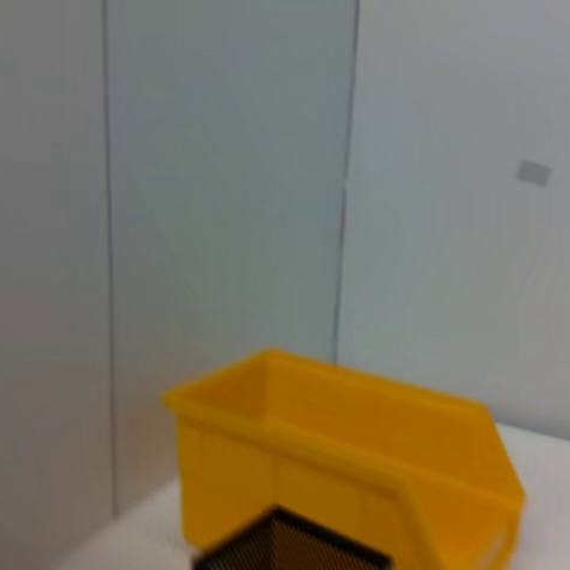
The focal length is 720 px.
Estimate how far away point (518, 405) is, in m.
0.80
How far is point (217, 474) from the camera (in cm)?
51.4
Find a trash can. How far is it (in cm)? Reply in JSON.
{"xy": [346, 464], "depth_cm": 44.1}
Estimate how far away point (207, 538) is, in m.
0.54
